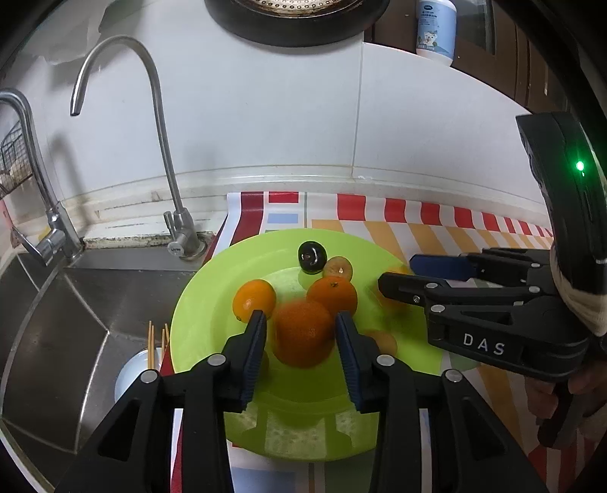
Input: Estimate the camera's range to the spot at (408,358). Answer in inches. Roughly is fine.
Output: 6 inches.
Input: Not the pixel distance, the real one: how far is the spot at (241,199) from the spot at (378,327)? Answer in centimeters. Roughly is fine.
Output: 24 centimeters.
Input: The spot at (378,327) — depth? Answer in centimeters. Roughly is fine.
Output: 18 centimeters.
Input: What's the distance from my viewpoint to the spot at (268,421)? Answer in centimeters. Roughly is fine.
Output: 12 centimeters.
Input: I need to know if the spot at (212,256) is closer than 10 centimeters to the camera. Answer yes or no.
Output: No.
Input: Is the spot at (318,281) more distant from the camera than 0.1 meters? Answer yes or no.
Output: Yes.
